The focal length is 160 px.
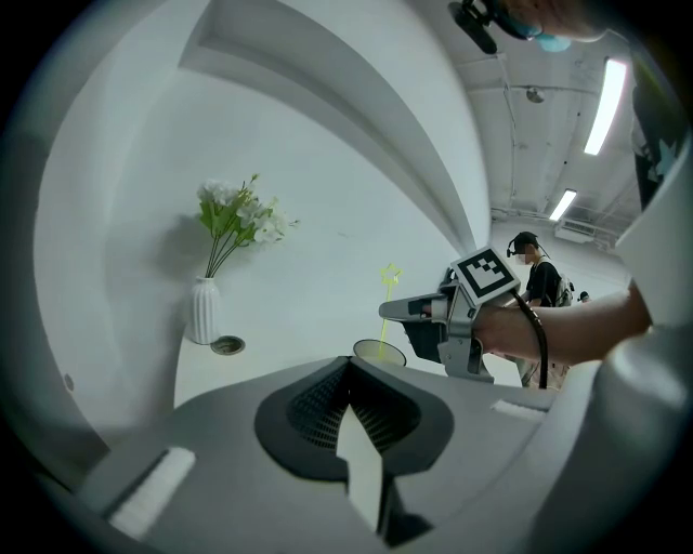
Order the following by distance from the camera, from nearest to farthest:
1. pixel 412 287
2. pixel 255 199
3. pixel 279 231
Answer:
pixel 255 199 → pixel 279 231 → pixel 412 287

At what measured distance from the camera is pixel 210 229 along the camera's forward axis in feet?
0.712

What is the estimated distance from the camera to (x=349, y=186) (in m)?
0.480

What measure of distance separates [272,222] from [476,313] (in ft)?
1.075

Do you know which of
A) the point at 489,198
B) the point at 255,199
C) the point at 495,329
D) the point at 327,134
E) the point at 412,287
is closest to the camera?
the point at 495,329

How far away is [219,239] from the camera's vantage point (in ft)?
0.765

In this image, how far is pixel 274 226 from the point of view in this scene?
26.2 cm

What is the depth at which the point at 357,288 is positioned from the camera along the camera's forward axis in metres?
0.611

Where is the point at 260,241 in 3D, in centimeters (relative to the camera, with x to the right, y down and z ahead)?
(-13.5, -5.4, 23.6)

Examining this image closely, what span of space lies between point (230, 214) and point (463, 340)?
36.6 centimetres

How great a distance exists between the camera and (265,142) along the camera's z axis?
29.1 centimetres

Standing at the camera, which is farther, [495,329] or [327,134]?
[327,134]

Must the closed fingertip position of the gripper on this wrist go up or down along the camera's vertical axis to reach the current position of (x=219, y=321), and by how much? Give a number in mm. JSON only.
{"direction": "down", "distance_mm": 35}

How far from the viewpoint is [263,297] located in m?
0.382

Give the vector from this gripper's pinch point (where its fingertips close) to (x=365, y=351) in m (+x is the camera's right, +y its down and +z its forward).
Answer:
(0.020, 0.059, 0.120)

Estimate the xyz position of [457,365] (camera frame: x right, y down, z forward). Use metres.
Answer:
(0.133, 0.107, 0.160)

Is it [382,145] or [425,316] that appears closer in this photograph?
[425,316]

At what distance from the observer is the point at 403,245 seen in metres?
0.769

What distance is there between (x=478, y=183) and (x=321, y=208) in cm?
180.5

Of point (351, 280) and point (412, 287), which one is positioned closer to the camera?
point (351, 280)

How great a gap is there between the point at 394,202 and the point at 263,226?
58.4 centimetres

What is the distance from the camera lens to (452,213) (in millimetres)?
1051

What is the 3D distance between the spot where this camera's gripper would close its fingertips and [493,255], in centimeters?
20.2

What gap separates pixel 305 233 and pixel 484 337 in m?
0.429

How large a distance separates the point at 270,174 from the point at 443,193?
0.928m

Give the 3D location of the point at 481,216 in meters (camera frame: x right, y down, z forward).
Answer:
(1.711, -0.756, 1.663)

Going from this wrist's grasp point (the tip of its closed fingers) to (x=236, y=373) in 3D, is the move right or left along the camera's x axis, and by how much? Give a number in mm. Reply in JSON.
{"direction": "left", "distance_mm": 184}
